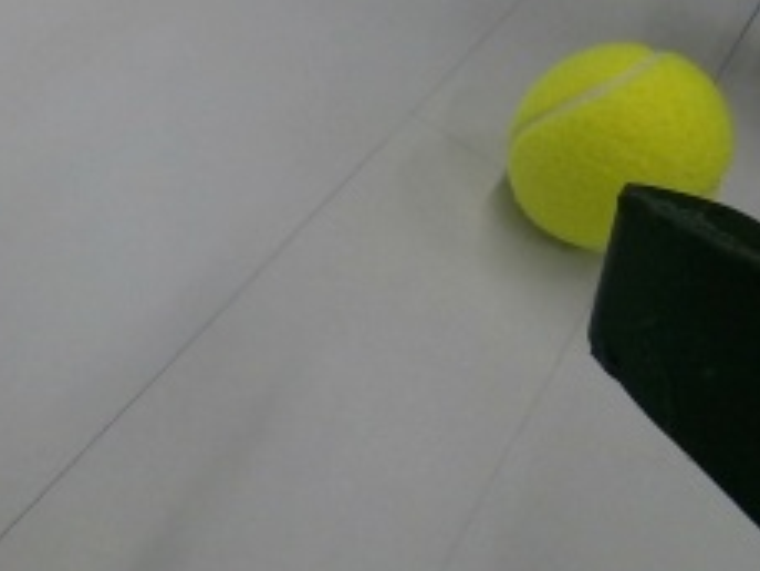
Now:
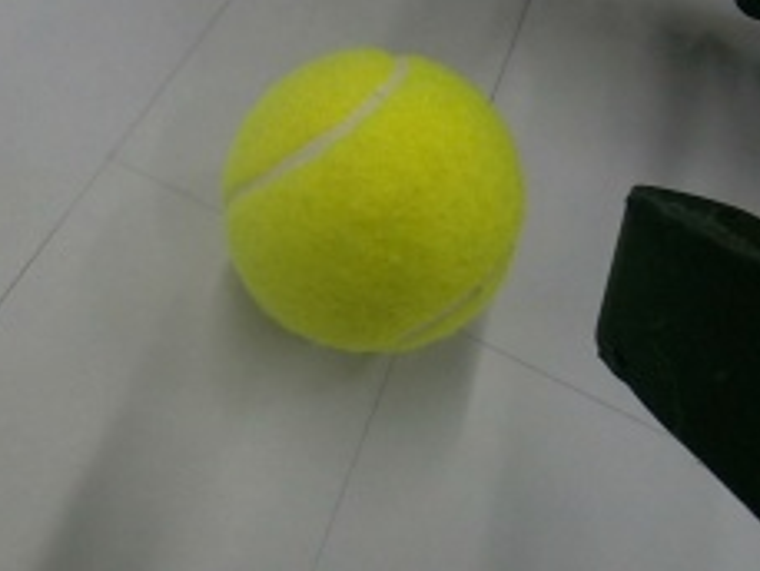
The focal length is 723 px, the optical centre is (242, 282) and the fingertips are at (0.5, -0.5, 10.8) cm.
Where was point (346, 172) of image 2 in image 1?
[618, 106]
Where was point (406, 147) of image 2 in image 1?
[661, 95]
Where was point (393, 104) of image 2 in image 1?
[653, 70]
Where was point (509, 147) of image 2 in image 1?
[728, 115]
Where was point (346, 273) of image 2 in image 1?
[608, 171]
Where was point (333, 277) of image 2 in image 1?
[598, 174]
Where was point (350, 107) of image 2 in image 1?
[622, 69]
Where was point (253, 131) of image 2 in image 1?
[549, 82]
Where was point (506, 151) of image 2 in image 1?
[726, 111]
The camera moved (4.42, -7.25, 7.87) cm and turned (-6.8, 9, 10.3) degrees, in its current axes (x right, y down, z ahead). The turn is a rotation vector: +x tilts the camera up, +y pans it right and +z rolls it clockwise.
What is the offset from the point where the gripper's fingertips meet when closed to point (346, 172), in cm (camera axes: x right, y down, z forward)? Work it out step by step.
Match in image 1: (618, 106)
Lens distortion: small
Without the rotation = (618, 106) rotated by (6.8, -9, -10.3) degrees = (453, -27)
Parallax in y = -27 - 172 = -199 px
Pixels from centre = -27 - 282 = -309 px
Depth = (focal length * move down - pixels from centre * move ahead) / parallax = (723 * (-7.25) - (-309) * 7.87) / (-199) = (-5241.75 - (-2431.83)) / (-199) = -2809.92 / (-199) = 14.1 cm
Right of the camera = (x - centre x) * depth / focal length = (346 - 242) * 14.1 / 723 = 2.0 cm
Down from the camera = (y - centre y) * depth / focal length = (172 - 282) * 14.1 / 723 = -2.1 cm
From the fingertips = (right, down, depth) - fingertips = (2.0, -2.1, 14.1) - (0.5, -0.5, 10.8) = (1.5, -1.6, 3.3) cm
Between the fingers? no
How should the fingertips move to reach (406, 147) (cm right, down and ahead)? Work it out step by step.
Match in image 1: (661, 95)
Lens distortion: small
Without the rotation = (661, 95) rotated by (6.8, -9, -10.3) degrees = (490, -44)
Parallax in y = -44 - 147 = -191 px
Pixels from centre = -44 - 282 = -326 px
Depth = (focal length * move down - pixels from centre * move ahead) / parallax = (723 * (-7.25) - (-326) * 7.87) / (-191) = (-5241.75 - (-2565.62)) / (-191) = -2676.13 / (-191) = 14.0 cm
Right of the camera = (x - centre x) * depth / focal length = (406 - 242) * 14.0 / 723 = 3.2 cm
Down from the camera = (y - centre y) * depth / focal length = (147 - 282) * 14.0 / 723 = -2.6 cm
From the fingertips = (right, down, depth) - fingertips = (3.2, -2.6, 14.0) - (0.5, -0.5, 10.8) = (2.7, -2.1, 3.2) cm
Between the fingers? no
